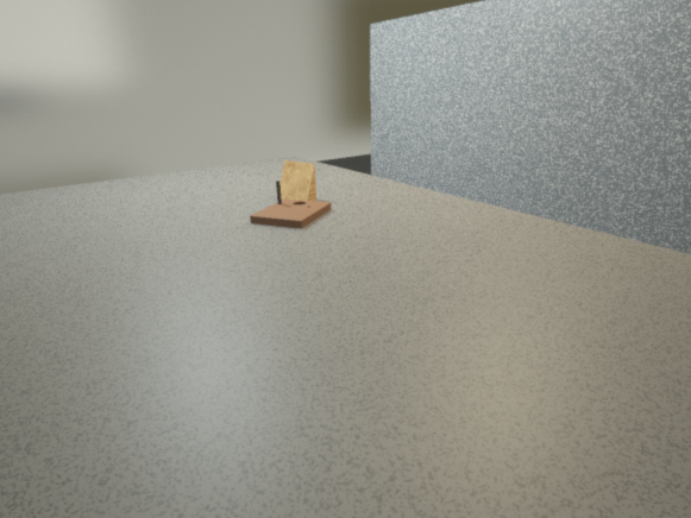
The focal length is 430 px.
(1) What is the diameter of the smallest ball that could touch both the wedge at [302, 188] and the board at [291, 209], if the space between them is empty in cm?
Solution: 2.0 cm
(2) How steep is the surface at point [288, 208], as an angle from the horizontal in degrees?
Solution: 2 degrees
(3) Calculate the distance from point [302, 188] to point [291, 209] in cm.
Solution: 8.9 cm
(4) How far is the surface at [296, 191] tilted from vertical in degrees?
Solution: 21 degrees
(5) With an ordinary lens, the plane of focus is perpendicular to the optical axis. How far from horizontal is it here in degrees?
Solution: 68 degrees
